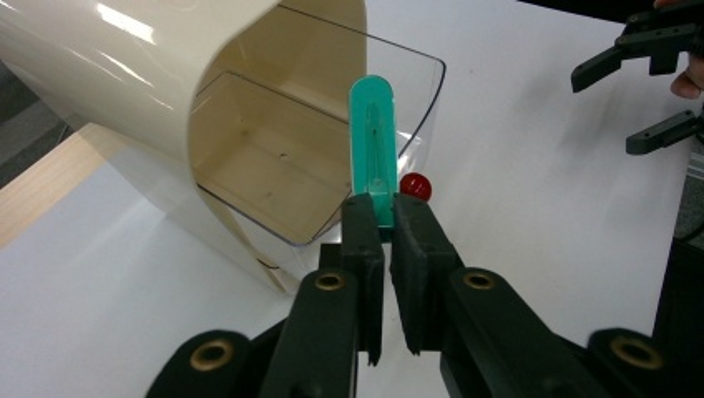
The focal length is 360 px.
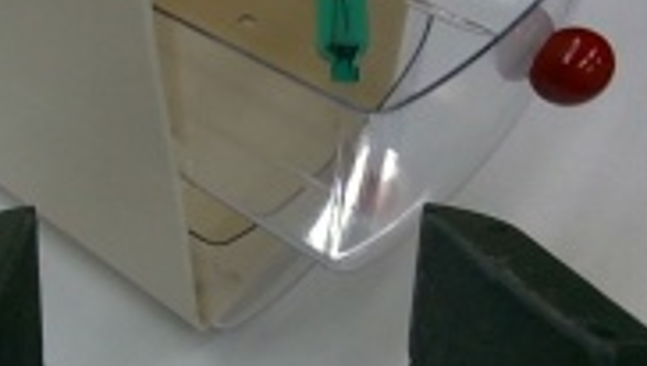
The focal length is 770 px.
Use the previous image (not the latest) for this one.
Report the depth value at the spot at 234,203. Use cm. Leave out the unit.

32.2

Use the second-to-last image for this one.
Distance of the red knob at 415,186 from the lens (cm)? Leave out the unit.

16.9

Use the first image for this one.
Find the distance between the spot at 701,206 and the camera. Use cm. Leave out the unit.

104.3

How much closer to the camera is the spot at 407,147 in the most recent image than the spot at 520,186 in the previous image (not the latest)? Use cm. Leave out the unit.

17.7

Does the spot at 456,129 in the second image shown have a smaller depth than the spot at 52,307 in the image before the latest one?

yes

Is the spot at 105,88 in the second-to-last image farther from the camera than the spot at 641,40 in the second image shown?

no

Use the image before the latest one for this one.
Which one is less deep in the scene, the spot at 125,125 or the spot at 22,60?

spot at 125,125

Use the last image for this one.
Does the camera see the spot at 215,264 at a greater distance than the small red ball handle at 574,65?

yes

